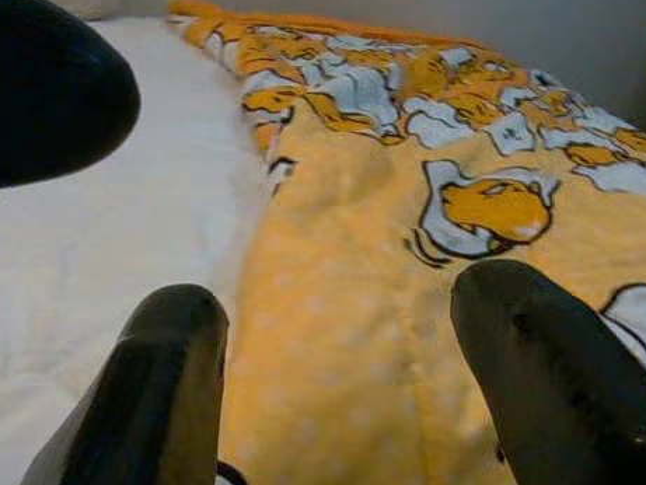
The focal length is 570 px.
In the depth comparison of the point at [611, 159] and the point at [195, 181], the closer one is the point at [195, 181].
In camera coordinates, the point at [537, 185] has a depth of 60.0 cm.
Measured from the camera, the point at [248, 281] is 37.4 cm away.
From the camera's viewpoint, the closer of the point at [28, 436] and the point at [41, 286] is the point at [28, 436].
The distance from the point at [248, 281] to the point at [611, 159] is 56.4 cm.
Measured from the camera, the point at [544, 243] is 49.4 cm away.
